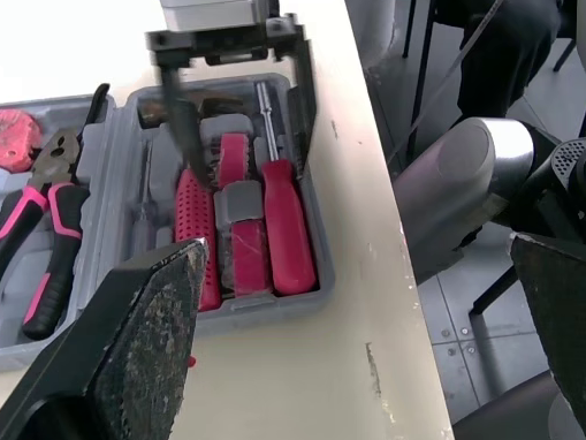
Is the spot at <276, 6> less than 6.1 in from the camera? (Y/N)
N.
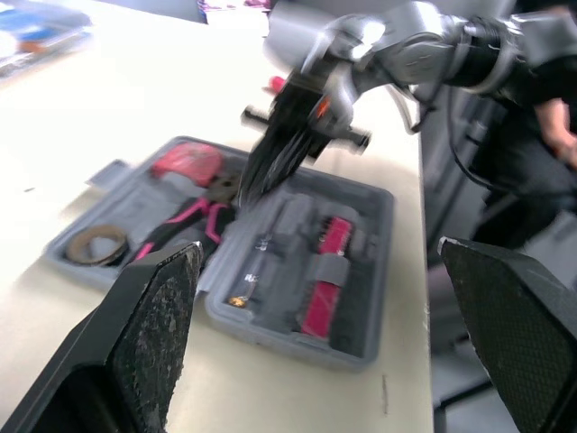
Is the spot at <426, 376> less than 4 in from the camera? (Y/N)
N.
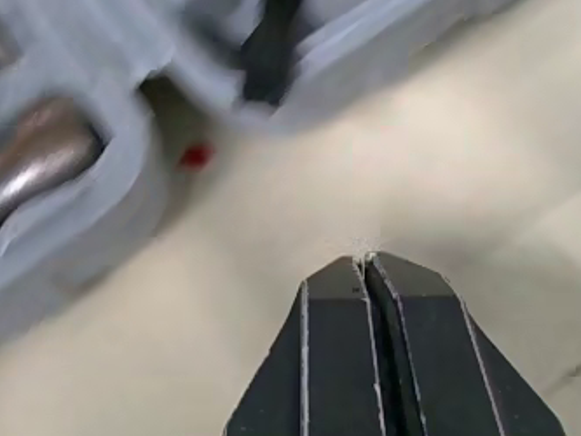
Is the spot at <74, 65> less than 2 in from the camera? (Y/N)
N.
